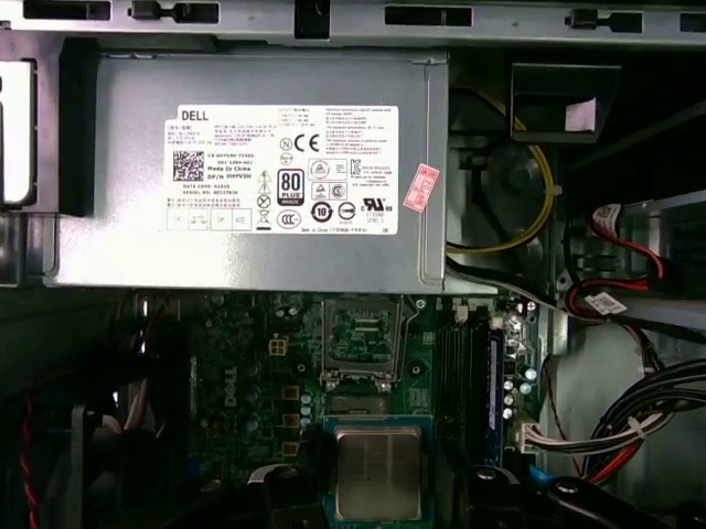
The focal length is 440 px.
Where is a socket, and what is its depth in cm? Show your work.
Position in the image: (361, 336)
Endpoints: (323, 338), (398, 338)
Size in pixels = 398 - 323 = 75 px
True size ≈ 4.9 cm
Distance from the camera = focal length · true size / size in pixels = 440 · 4.9 / 75 = 28.7 cm
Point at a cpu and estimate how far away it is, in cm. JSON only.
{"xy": [377, 473], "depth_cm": 14.7}
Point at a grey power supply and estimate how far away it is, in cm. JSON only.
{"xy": [255, 165], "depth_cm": 14.4}
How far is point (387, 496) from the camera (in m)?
0.147
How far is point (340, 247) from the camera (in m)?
0.145
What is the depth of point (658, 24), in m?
0.135
